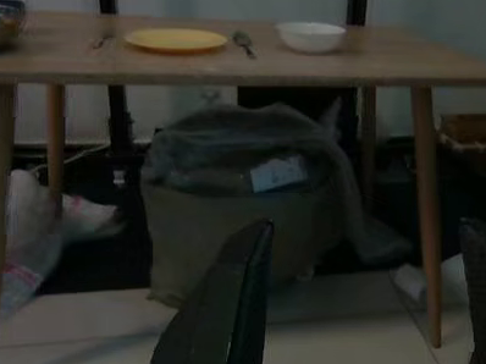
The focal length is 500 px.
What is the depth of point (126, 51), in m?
0.892
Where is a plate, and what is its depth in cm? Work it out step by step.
Location: (166, 40)
Opposite edges: (126, 40), (227, 40)
Apparent size = 227 - 126 = 101 px
True size: about 18.9 cm
Distance from the camera = focal length * true size / apparent size = 500 * 18.9 / 101 = 93.6 cm
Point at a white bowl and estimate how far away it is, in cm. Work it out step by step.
Location: (313, 38)
Opposite edges: (280, 37), (343, 37)
Apparent size = 343 - 280 = 63 px
True size: about 12.5 cm
Distance from the camera = focal length * true size / apparent size = 500 * 12.5 / 63 = 99.2 cm
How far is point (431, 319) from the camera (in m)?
1.115
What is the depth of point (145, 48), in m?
0.908
